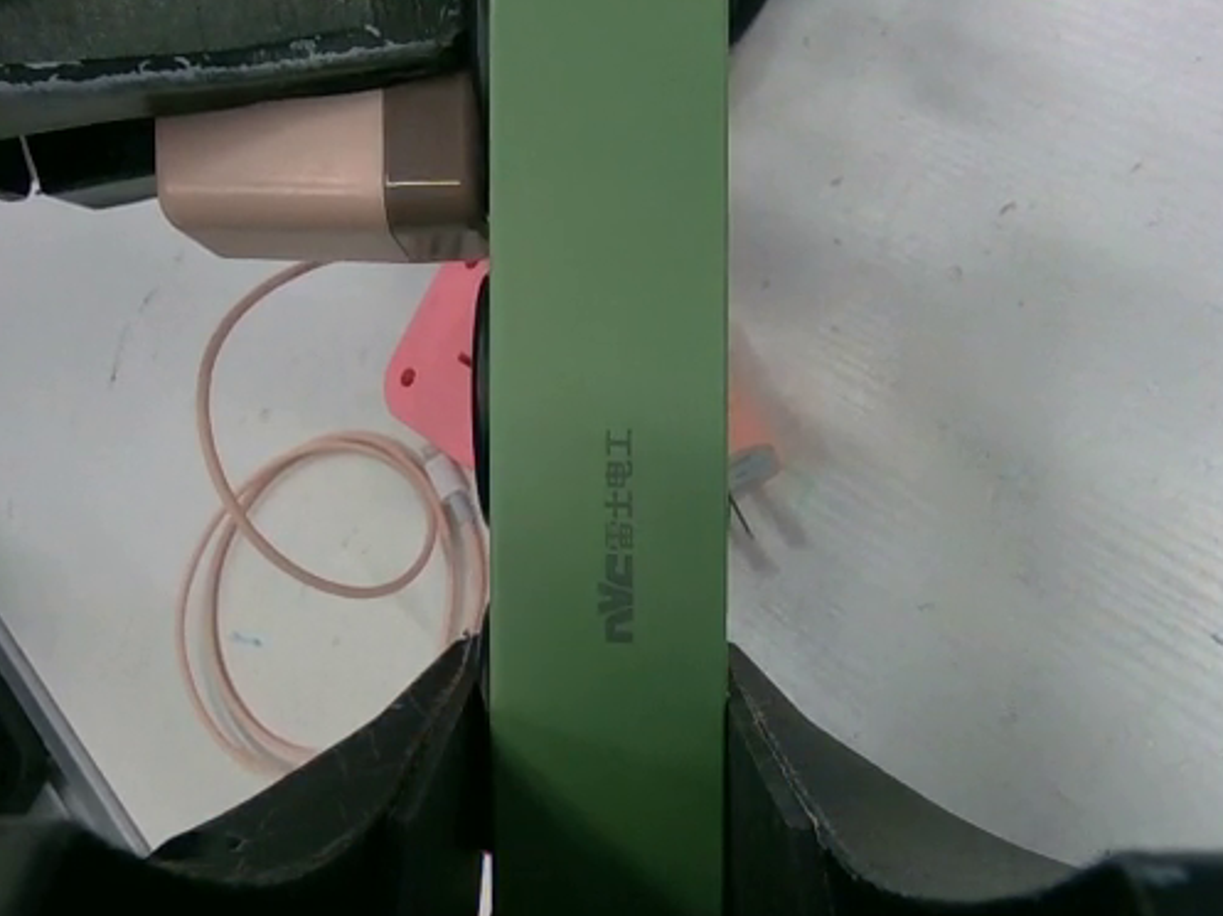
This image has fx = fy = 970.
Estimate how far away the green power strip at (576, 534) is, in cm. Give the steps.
Real size ≈ 2.7 cm
Edge pixels: (493, 534), (724, 534)
Size in pixels = 724 − 493 = 231 px
Depth = focal length × real size ÷ size in pixels = 970 × 2.7 ÷ 231 = 11.3 cm
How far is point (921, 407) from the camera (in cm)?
22.8
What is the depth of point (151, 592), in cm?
35.9
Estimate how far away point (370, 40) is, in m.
0.12
